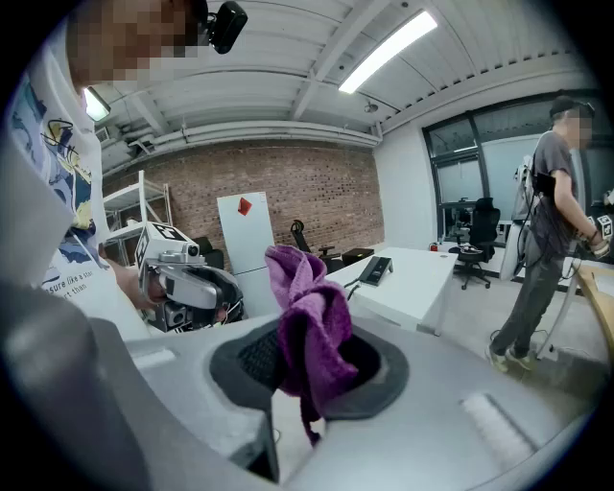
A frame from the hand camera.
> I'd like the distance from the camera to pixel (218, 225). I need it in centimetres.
180.1 cm.
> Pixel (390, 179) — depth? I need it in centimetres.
259.3 cm.
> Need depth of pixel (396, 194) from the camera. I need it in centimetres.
255.6 cm.
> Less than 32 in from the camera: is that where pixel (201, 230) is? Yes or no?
No.
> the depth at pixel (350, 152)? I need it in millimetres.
2577 mm.
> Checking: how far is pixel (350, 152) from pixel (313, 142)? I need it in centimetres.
81.0 cm.
